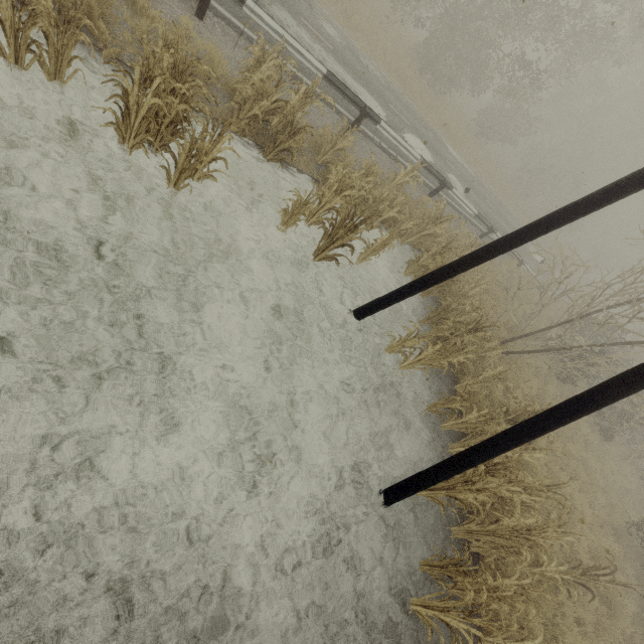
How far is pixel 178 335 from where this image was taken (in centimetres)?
477

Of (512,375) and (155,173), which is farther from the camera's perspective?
(512,375)

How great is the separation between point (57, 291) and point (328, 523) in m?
5.04

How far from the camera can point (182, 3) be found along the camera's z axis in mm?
7426

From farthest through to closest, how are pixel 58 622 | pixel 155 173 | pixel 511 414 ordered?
pixel 511 414
pixel 155 173
pixel 58 622

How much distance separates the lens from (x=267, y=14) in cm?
798

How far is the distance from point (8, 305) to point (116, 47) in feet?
15.4

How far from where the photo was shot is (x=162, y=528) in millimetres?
3730

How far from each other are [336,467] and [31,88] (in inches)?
301

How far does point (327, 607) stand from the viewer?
4.54 metres

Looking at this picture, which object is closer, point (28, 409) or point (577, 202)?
point (28, 409)

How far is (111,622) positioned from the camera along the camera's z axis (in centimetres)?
318

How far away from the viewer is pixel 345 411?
6270 millimetres

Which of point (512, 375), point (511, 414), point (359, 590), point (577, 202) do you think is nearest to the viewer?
point (577, 202)

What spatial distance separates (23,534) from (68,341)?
1978mm

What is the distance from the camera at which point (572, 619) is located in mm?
7316

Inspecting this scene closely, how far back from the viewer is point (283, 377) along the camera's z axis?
5.66 m

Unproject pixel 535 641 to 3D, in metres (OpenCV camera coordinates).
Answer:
(3.69, 5.52, 5.56)

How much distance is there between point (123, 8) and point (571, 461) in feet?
59.6

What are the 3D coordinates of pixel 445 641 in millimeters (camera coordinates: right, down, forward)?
(2122, 5500, 5543)

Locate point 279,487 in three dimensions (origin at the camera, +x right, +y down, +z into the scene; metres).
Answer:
(-0.64, 2.47, 4.81)

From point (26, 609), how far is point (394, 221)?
1101cm

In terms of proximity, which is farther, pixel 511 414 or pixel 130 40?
pixel 511 414
